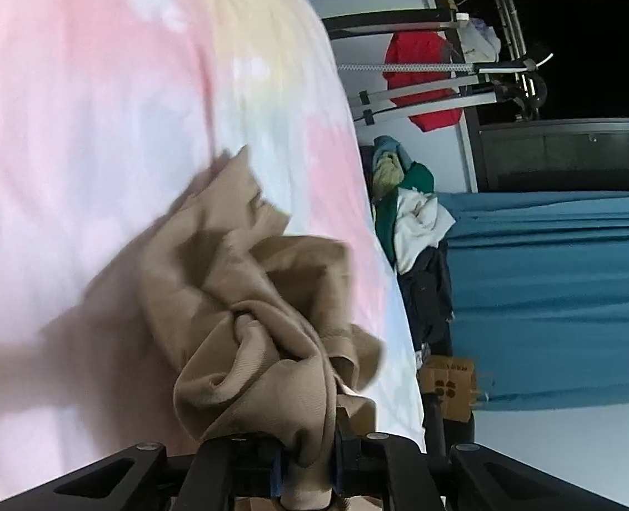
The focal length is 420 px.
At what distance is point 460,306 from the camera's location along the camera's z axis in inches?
77.70

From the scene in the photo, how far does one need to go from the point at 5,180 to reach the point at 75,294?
0.248 ft

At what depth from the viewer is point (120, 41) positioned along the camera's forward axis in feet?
0.83

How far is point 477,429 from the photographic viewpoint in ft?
6.71

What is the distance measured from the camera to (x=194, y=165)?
32.0 centimetres

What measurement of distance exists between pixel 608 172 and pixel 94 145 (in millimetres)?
2173

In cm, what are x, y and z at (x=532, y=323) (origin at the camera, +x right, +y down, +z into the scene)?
(108.2, 30.7, 185.8)

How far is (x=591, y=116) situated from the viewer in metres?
1.64

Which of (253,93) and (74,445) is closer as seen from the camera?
(74,445)

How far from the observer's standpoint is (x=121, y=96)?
253 mm

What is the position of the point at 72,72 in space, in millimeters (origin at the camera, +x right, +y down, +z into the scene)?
(-149, -121, 212)

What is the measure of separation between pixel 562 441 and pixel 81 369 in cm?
232.3

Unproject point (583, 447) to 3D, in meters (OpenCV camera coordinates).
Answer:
(1.436, 0.954, 1.694)

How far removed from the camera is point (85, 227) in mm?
218

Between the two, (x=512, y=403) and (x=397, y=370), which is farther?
(x=512, y=403)

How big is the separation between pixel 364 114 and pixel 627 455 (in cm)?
209.8

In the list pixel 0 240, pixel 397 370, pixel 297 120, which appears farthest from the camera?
pixel 397 370

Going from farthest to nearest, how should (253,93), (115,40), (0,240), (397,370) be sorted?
1. (397,370)
2. (253,93)
3. (115,40)
4. (0,240)

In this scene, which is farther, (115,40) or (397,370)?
(397,370)

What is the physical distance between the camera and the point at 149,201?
27.1 centimetres

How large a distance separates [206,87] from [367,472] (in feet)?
1.14

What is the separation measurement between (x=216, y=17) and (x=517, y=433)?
7.537ft

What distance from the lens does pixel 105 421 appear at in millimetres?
202
